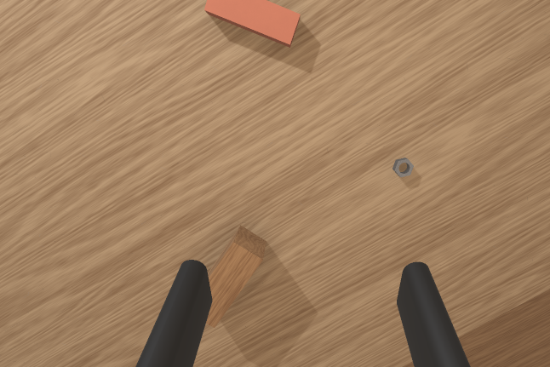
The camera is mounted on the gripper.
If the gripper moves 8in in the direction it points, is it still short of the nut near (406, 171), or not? Yes
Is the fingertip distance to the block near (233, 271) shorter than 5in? No
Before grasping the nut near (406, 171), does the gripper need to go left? No
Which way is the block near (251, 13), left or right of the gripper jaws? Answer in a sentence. For alignment with the block near (251, 13), the direction of travel is left.
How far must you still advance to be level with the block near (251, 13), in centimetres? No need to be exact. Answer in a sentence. Ignoring sideways offset, the block near (251, 13) is ahead of the fingertips along the gripper's pointing direction by 31cm.
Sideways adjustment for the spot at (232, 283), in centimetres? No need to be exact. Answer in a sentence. The arm's lateral step to align the jaws with the spot at (232, 283) is 8cm left.
